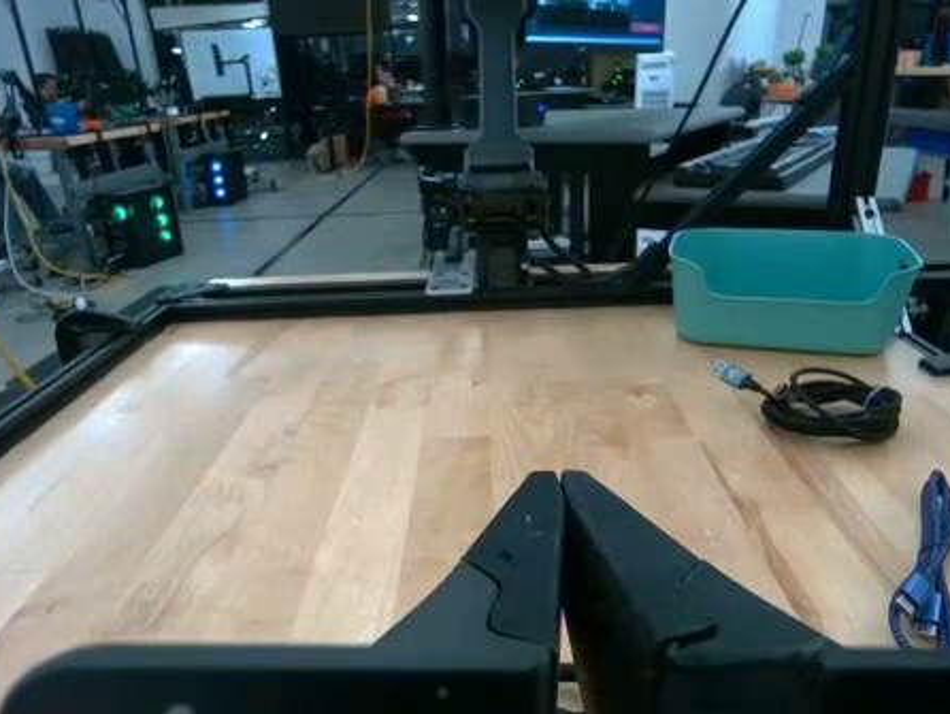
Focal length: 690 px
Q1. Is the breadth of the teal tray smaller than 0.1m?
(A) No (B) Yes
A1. A

